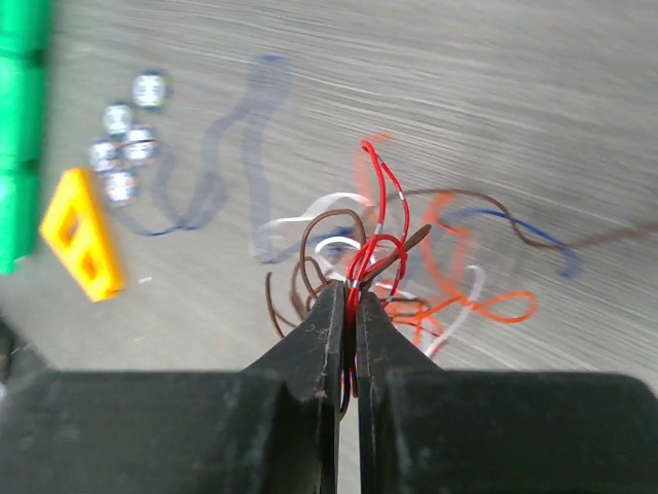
* **the table at (590,124) depth (from camera):** 20.6 centimeters
* **point (325,112) camera depth:** 29.6 centimeters
* **distance from camera to point (58,142):** 50.6 centimeters
* **point (73,212) vs point (568,327) nearer:** point (568,327)
* **the table at (590,124) to point (649,356) straight line:** 11.5 centimeters
* **point (649,356) depth from viewpoint:** 20.0 centimeters
